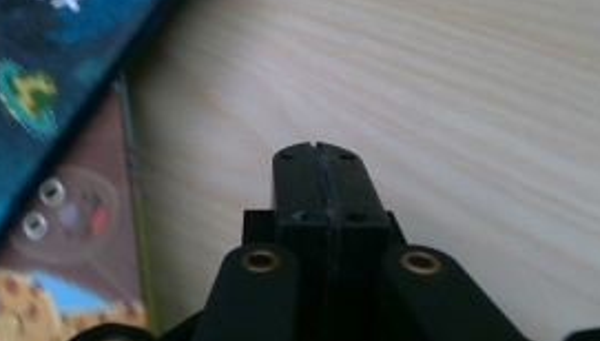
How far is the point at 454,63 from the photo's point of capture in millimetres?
172

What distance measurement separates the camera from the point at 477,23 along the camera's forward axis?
0.18m

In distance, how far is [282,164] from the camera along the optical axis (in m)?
0.10

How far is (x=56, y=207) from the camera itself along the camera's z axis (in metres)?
0.12

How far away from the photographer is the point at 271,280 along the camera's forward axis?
0.07 m

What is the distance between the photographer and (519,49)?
0.567ft

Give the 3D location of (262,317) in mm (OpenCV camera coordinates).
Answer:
(-5, 18, 60)

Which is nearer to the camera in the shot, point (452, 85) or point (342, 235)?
point (342, 235)

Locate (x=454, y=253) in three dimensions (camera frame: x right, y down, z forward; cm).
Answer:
(4.5, 2.4, 14.5)

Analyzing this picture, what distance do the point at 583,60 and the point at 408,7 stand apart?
6.2 cm

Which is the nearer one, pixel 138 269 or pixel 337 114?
pixel 138 269

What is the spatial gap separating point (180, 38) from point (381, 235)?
134 mm

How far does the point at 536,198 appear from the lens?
150 mm

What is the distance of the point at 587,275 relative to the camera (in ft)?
0.46

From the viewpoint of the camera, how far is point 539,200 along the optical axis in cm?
15.0

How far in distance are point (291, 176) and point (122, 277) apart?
5.3 centimetres

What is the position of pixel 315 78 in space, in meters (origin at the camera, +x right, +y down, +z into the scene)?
(0.005, -0.033, 0.171)

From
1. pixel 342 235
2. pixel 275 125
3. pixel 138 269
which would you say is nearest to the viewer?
pixel 342 235

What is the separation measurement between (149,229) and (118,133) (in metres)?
0.04

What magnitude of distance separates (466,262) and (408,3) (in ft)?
0.32

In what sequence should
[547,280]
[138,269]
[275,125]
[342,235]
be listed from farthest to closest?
1. [275,125]
2. [547,280]
3. [138,269]
4. [342,235]
